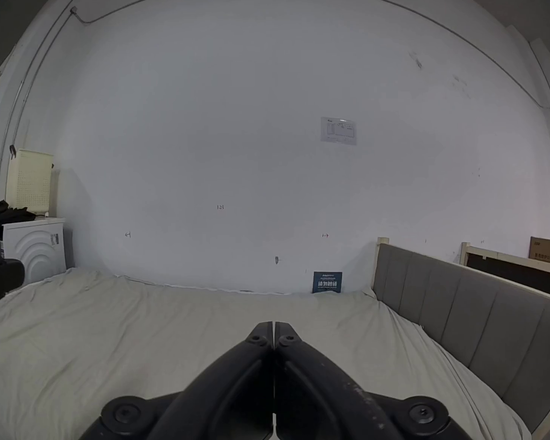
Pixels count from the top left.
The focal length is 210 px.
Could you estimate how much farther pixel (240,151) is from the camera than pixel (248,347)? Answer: Depth difference is 43.6 inches.
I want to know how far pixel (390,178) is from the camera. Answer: 47.6 inches.
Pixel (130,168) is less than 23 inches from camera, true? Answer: No.
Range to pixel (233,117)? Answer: About 46.3 inches from the camera.
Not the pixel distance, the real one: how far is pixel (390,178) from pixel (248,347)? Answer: Roughly 54.6 inches.
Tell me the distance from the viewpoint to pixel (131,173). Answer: About 46.1 inches.
